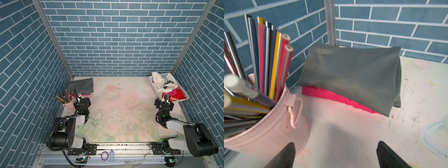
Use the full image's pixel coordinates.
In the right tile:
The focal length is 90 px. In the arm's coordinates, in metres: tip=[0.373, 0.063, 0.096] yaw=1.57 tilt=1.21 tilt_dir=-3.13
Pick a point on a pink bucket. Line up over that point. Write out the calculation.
Pink bucket: pixel (269, 135)
Spot straight below the gripper: (336, 162)
Error right in the picture ≈ -0.074 m
Error up in the picture ≈ 0.013 m
Picture right, in the arm's axes = (cos(yaw), sin(yaw)) = (cos(1.57), sin(1.57)) = (0.001, 1.000)
Picture up, in the arm's axes = (-sin(yaw), cos(yaw)) = (-1.000, 0.001)
Move = error right × picture right + error up × picture up = -0.074 × (0.001, 1.000) + 0.013 × (-1.000, 0.001) = (-0.013, -0.074) m
Target = tip + move = (0.373, 0.063) + (-0.013, -0.074) = (0.360, -0.011) m
Length of the move = √((-0.013)² + (-0.074)²) = 0.075 m
Already lined up (within 0.02 m)? 0.075 ≥ 0.02, so no
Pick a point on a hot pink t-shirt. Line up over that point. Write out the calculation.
Hot pink t-shirt: pixel (335, 96)
Spot straight below the gripper: (336, 162)
Error right in the picture ≈ 0.000 m
Error up in the picture ≈ 0.118 m
Picture right, in the arm's axes = (cos(yaw), sin(yaw)) = (cos(1.57), sin(1.57)) = (0.001, 1.000)
Picture up, in the arm's axes = (-sin(yaw), cos(yaw)) = (-1.000, 0.001)
Move = error right × picture right + error up × picture up = 0.000 × (0.001, 1.000) + 0.118 × (-1.000, 0.001) = (-0.118, 0.000) m
Target = tip + move = (0.373, 0.063) + (-0.118, 0.000) = (0.255, 0.063) m
Length of the move = √((-0.118)² + 0.000²) = 0.118 m
Already lined up (within 0.02 m)? 0.118 ≥ 0.02, so no
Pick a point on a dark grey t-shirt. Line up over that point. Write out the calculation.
Dark grey t-shirt: pixel (349, 77)
Spot straight below the gripper: (336, 162)
Error right in the picture ≈ 0.033 m
Error up in the picture ≈ 0.133 m
Picture right, in the arm's axes = (cos(yaw), sin(yaw)) = (cos(1.57), sin(1.57)) = (0.001, 1.000)
Picture up, in the arm's axes = (-sin(yaw), cos(yaw)) = (-1.000, 0.001)
Move = error right × picture right + error up × picture up = 0.033 × (0.001, 1.000) + 0.133 × (-1.000, 0.001) = (-0.133, 0.033) m
Target = tip + move = (0.373, 0.063) + (-0.133, 0.033) = (0.240, 0.096) m
Length of the move = √((-0.133)² + 0.033²) = 0.137 m
Already lined up (within 0.02 m)? 0.137 ≥ 0.02, so no
